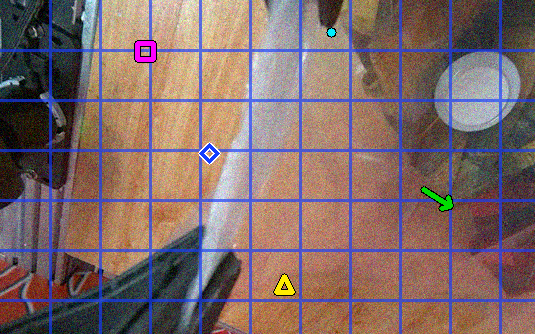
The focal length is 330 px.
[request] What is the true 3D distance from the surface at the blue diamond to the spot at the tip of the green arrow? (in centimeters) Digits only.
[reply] 26.7
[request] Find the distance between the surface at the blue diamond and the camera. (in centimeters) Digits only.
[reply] 38.9
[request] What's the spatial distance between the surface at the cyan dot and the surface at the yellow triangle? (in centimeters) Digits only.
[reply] 32.6
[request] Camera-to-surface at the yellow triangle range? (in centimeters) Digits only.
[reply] 46.6
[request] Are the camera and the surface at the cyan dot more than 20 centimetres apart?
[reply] Yep
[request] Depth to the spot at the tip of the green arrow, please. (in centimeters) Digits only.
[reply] 31.7
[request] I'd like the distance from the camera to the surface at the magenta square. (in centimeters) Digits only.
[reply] 34.6
